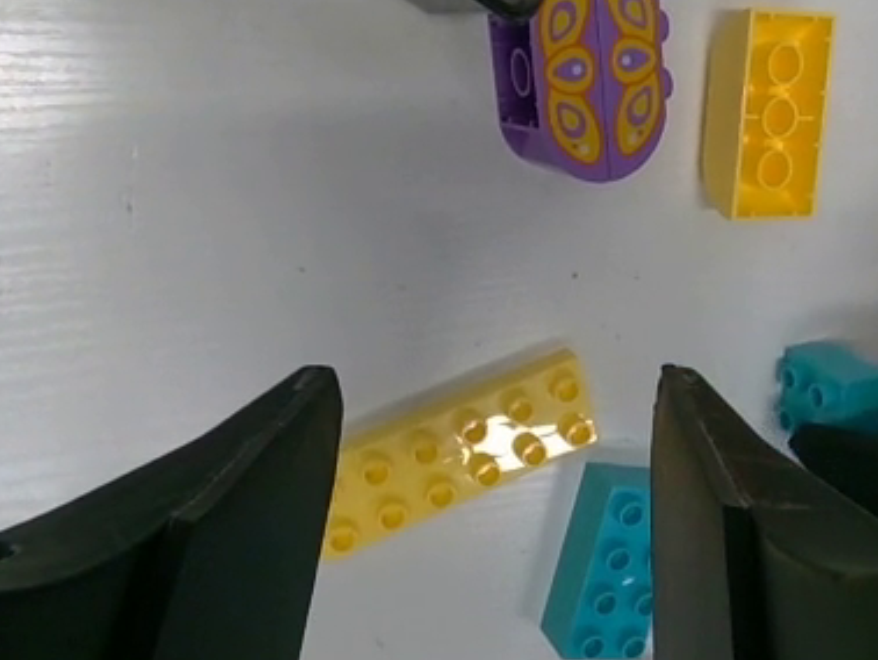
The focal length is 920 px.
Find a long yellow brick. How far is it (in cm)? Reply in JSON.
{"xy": [454, 449], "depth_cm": 27.8}
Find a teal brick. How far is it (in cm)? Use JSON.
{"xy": [609, 563], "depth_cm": 29.5}
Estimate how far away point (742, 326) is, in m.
0.32
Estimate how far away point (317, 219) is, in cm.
25.7
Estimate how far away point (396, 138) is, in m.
0.26
